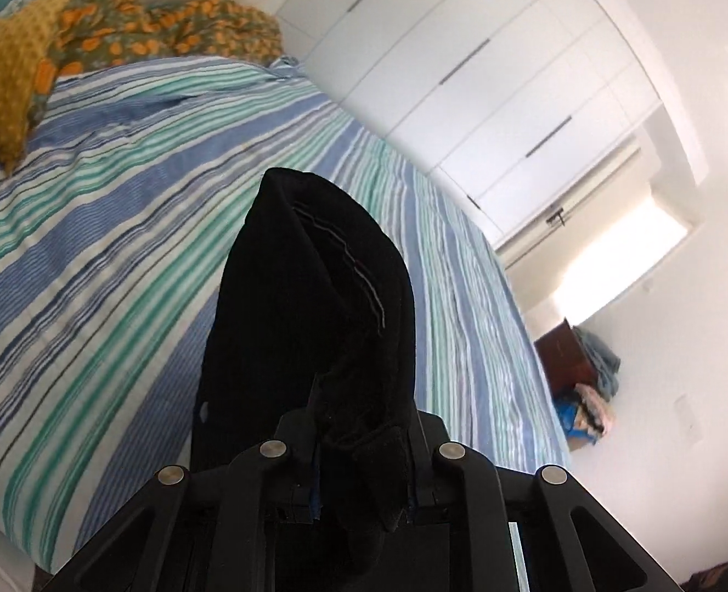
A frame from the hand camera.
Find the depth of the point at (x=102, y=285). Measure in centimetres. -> I'd say 27.6 centimetres.
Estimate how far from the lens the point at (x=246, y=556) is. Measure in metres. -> 0.042 metres or so.
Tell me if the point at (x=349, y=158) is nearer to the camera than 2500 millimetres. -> yes
